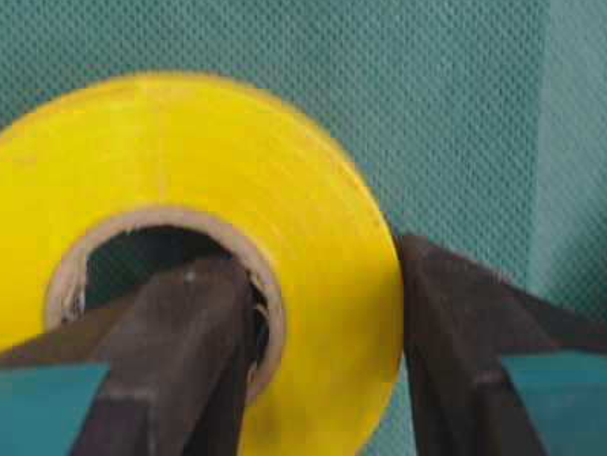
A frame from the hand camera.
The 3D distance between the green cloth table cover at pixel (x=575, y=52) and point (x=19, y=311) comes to 97 mm.
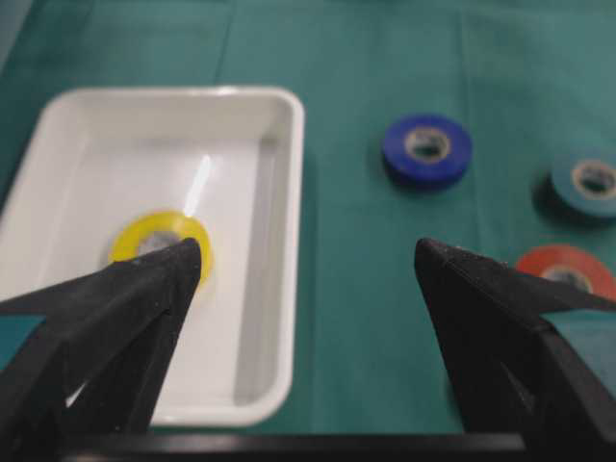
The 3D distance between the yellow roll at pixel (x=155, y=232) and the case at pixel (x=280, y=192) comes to 102 mm.
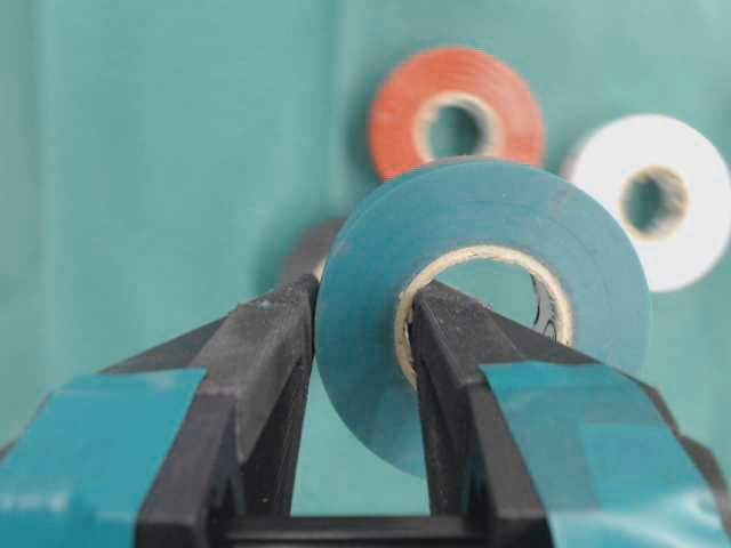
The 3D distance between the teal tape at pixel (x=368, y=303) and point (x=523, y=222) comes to 32 mm.
